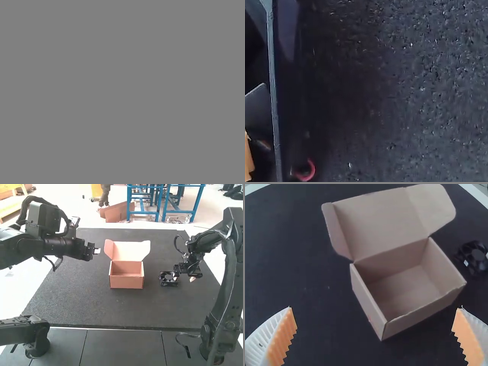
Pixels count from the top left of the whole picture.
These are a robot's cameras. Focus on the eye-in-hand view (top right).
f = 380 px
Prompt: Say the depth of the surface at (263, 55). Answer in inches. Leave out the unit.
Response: 4.5

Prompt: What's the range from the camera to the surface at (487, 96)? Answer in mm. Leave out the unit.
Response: 122

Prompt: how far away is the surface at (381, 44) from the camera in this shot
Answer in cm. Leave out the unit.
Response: 12.0

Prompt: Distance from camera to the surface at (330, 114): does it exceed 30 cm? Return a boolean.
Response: false

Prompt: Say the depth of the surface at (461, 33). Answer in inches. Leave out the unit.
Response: 4.6

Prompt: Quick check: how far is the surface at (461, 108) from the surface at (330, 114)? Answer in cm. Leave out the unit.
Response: 4.4

